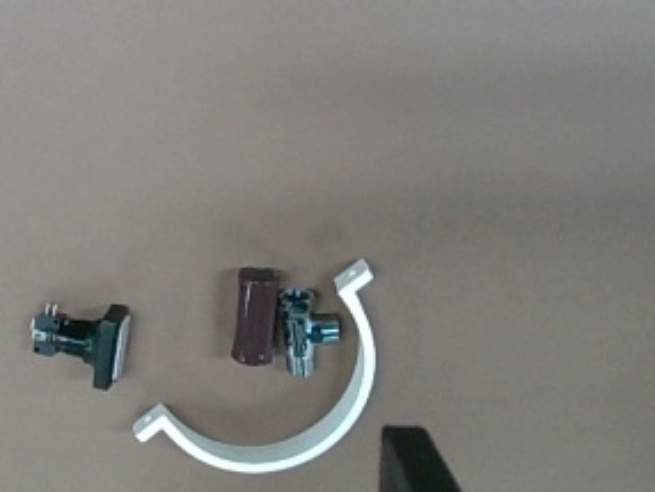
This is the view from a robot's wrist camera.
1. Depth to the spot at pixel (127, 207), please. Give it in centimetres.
59.0
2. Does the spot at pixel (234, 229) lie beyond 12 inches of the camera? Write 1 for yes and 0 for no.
1
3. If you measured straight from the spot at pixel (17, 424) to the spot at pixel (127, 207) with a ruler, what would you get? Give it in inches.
7.0
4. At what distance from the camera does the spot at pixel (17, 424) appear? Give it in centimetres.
62.2
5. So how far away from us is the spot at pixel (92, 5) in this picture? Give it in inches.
21.5
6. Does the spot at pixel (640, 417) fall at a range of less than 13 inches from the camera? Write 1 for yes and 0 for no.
0
